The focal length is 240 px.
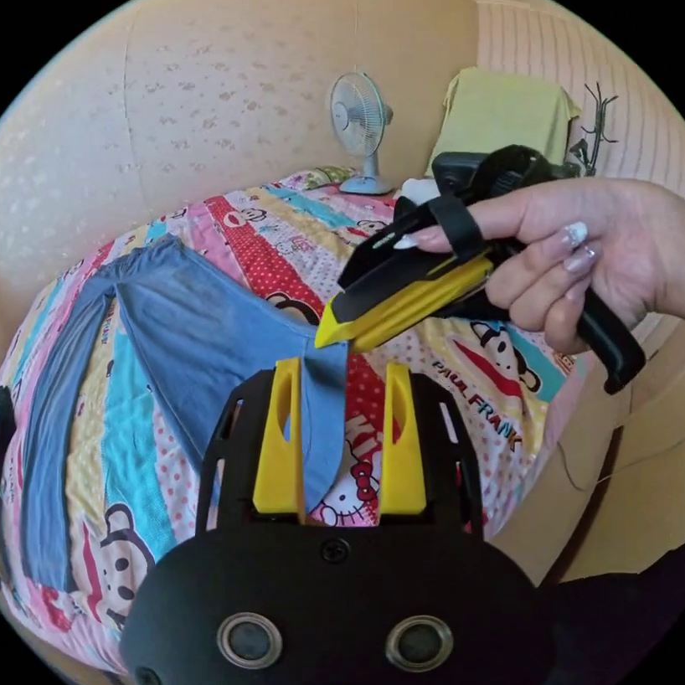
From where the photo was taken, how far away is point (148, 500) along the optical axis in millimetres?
189

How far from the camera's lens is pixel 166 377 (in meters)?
0.32

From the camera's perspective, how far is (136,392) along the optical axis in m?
0.30

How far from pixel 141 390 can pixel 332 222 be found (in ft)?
2.41

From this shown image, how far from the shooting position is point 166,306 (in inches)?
17.52

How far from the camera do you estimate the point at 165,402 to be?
292 millimetres

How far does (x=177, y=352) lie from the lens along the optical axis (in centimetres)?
36.2

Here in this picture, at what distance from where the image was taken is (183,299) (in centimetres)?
46.6

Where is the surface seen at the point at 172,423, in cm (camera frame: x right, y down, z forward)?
(-23.9, 10.7, 26.9)

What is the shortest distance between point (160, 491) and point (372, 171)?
1.46 m

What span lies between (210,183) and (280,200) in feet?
1.60

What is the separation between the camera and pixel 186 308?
0.44 metres

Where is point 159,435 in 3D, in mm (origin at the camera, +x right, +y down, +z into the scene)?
(-258, 123, 255)

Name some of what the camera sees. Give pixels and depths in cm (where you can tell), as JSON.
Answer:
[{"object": "standing fan", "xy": [359, 130]}, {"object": "blue jeans", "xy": [193, 327], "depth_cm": 40.8}, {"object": "yellow-draped chair", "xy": [509, 111]}]
